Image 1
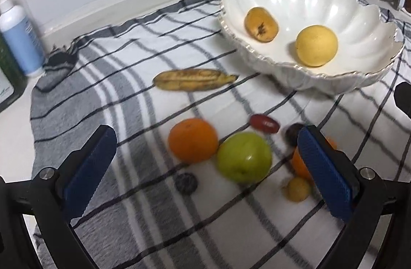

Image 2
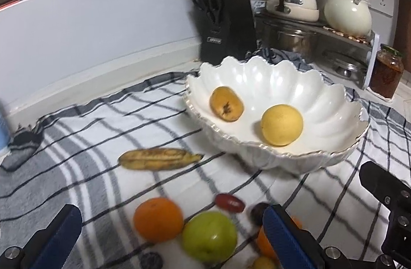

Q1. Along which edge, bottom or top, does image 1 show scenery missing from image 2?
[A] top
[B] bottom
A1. B

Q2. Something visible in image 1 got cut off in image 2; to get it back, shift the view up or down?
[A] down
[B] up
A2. A

